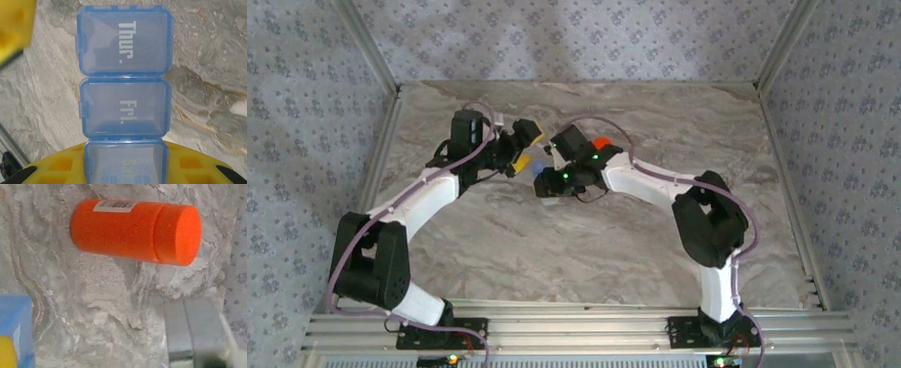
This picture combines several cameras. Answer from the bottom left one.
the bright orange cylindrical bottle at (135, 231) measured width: 49 millimeters.
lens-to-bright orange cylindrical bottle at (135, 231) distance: 265 millimeters.
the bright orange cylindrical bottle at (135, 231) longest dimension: 120 millimeters.
